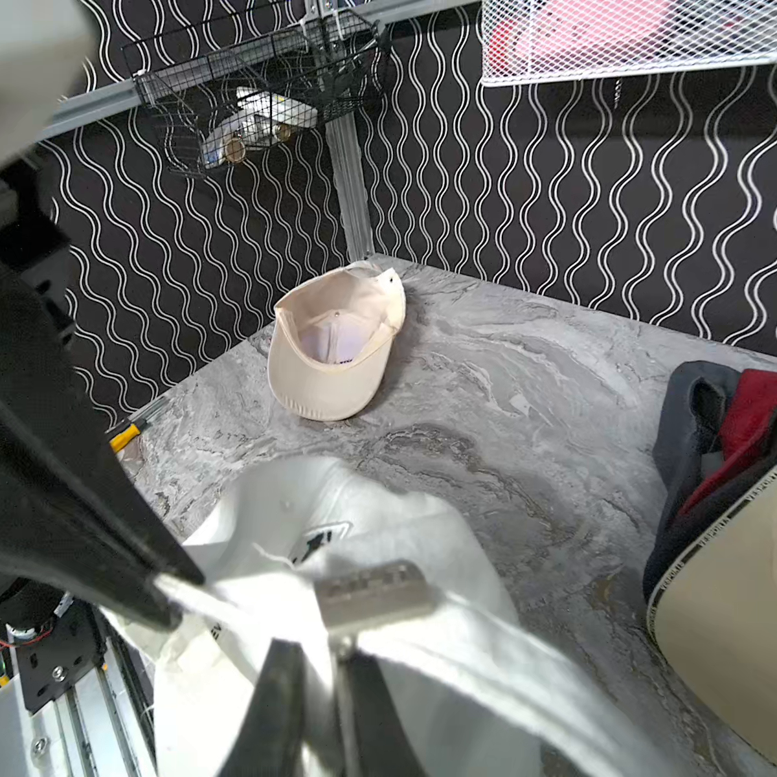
need width of the white cap at (340,314)
Answer:
7.2 in
Estimate the distance between the camera and the white cap at (340,314).
Answer:
28.9 in
